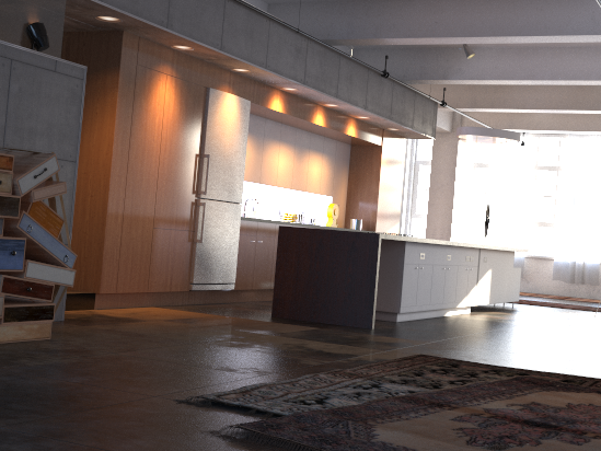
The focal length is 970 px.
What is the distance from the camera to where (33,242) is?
6691mm

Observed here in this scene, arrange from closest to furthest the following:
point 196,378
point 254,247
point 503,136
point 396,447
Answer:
point 396,447 → point 196,378 → point 254,247 → point 503,136

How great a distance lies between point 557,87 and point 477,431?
13573 millimetres

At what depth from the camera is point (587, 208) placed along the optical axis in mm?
22186

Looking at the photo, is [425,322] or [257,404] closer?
[257,404]

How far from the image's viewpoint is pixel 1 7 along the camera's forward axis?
737 centimetres

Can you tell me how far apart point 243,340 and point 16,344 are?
193cm

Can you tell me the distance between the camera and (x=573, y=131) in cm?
1983

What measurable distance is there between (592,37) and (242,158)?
435cm

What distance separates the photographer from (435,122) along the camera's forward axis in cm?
1647

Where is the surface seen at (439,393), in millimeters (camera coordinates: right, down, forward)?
(803, 968, 5611)

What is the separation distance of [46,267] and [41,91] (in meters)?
1.65

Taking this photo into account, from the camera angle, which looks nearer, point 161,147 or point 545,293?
point 161,147

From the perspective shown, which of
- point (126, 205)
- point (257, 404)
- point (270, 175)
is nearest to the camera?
point (257, 404)

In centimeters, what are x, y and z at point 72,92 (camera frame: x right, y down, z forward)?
(-189, -110, 802)

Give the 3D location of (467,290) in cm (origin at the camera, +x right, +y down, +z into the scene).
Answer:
(227, 88, 1313)

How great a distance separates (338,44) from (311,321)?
4488 millimetres

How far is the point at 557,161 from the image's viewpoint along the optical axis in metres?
22.7

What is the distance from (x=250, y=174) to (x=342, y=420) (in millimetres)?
8700

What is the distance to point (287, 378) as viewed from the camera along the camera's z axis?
591 cm

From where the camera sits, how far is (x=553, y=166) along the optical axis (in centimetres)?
2270

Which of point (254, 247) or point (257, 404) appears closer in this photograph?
point (257, 404)

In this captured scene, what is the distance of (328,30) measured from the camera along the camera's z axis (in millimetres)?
12660
